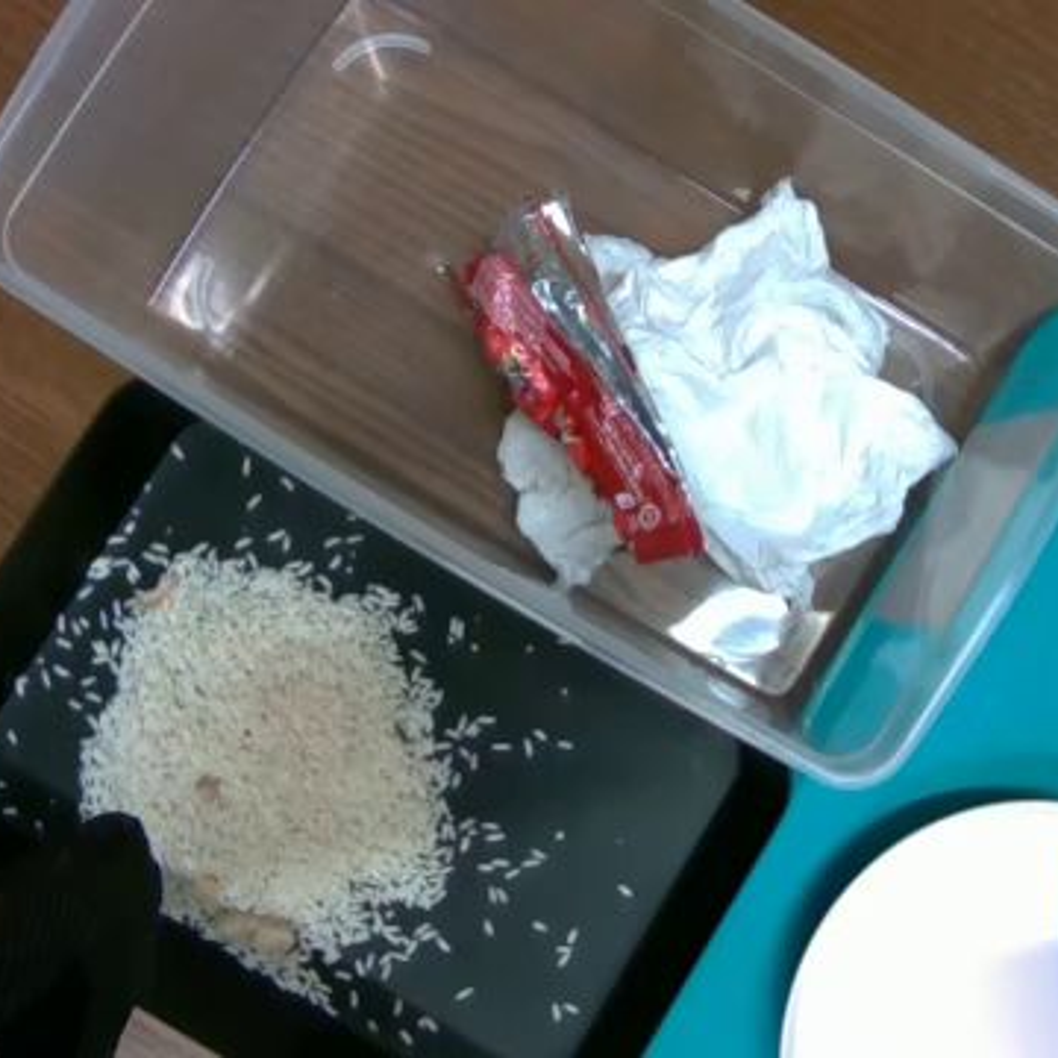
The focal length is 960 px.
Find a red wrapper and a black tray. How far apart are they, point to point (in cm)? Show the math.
Red wrapper: at (551, 342), depth ≈ 32.5 cm
Black tray: at (662, 797), depth ≈ 36.2 cm
Difference across the image ≈ 17.0 cm
Depth difference = 36.2 − 32.5 = 3.7 cm
Total distance = √(difference across the image² + depth difference²) = √(17.0² + 3.7²) = 17.4 cm
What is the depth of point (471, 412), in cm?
36.9
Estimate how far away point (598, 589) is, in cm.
36.1
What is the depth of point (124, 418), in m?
0.35
